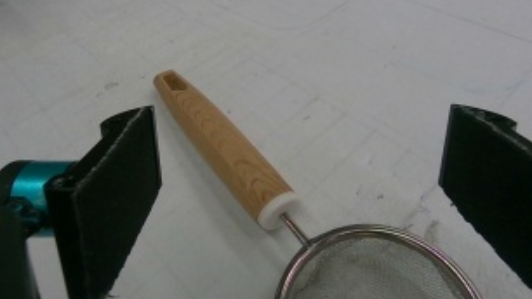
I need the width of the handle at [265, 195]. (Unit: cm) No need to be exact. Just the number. 2
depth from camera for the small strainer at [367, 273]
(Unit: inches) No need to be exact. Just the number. 6
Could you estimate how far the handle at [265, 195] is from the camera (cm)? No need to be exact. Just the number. 15
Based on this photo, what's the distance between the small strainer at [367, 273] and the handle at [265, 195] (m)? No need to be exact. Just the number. 0.05
